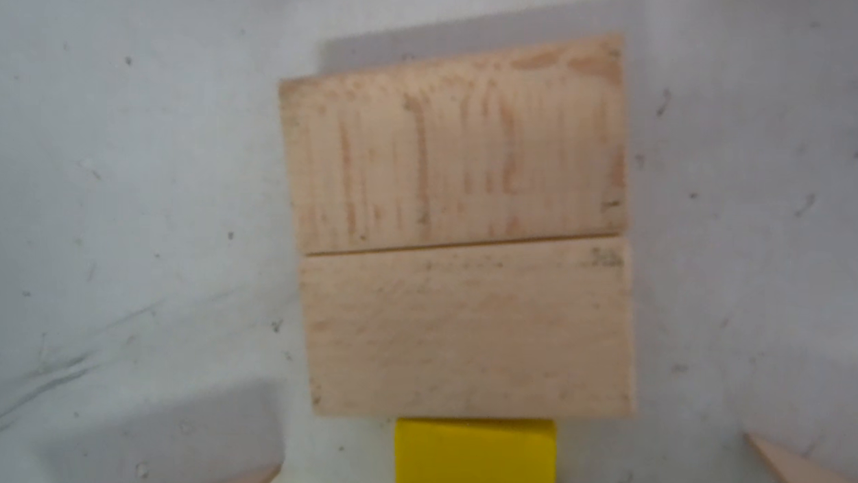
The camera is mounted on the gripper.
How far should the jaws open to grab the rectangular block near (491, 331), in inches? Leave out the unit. 1.1
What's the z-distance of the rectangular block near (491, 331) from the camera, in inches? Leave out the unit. 3.2
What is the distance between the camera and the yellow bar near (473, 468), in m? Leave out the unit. 0.084
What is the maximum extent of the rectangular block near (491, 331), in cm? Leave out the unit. 5.9
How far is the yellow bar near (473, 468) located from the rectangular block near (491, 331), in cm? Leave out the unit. 2.4
